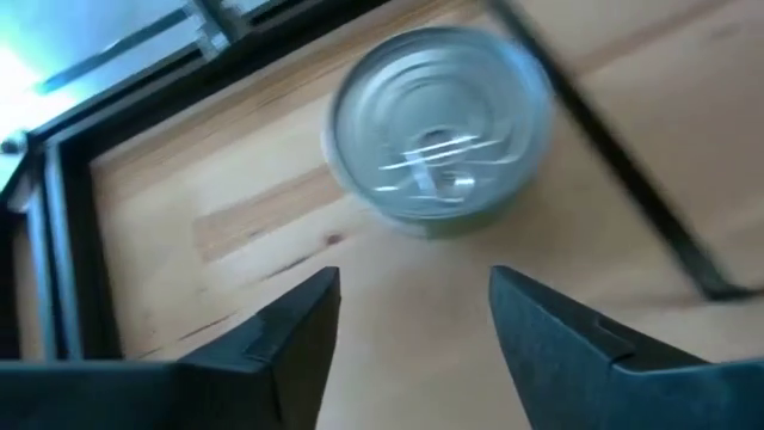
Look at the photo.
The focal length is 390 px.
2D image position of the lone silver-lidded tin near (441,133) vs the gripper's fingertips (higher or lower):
Higher
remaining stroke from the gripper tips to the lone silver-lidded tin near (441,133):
5.8 centimetres
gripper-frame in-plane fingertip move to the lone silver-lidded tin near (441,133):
Right by 1.2 centimetres, then up by 3.5 centimetres
